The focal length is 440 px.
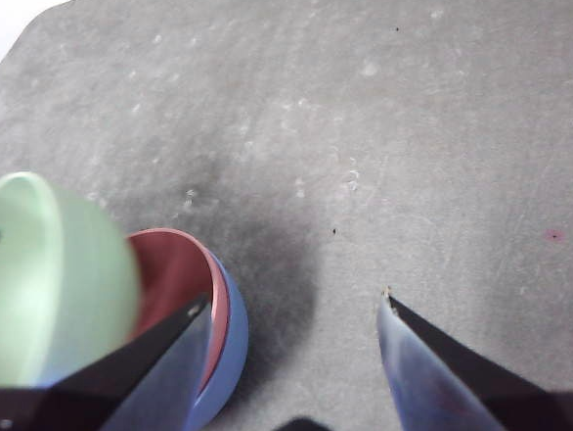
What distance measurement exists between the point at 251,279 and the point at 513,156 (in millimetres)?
229

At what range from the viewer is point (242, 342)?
0.30 meters

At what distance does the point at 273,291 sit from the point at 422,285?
0.12 m

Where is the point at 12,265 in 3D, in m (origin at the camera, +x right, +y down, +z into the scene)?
(-0.195, 0.036, 0.318)

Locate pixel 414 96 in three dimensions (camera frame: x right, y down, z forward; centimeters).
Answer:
(11.7, -10.9, 40.3)

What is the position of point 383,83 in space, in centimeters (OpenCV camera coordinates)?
(9.4, -12.7, 42.6)

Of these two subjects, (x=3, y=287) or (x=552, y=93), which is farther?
(x=552, y=93)

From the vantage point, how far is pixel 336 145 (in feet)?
1.34

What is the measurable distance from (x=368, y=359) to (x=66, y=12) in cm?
86.6

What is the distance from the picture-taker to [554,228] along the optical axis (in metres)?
0.29

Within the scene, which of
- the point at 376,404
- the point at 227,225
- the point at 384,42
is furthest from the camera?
the point at 384,42

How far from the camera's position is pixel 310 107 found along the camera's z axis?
45.0cm

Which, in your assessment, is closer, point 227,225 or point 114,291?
point 114,291

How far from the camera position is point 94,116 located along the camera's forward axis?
2.011ft

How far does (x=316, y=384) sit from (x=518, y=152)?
0.23 m

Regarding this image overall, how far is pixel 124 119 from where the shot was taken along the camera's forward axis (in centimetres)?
58.0

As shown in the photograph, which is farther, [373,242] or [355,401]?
[373,242]

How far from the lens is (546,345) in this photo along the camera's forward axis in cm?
26.3

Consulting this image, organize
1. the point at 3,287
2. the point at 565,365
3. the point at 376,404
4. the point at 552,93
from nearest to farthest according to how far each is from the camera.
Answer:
the point at 565,365, the point at 376,404, the point at 3,287, the point at 552,93

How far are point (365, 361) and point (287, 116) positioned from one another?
26.2 centimetres

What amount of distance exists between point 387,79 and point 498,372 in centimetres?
38.2

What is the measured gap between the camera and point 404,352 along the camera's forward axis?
0.10 metres

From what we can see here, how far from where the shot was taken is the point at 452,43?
16.39 inches
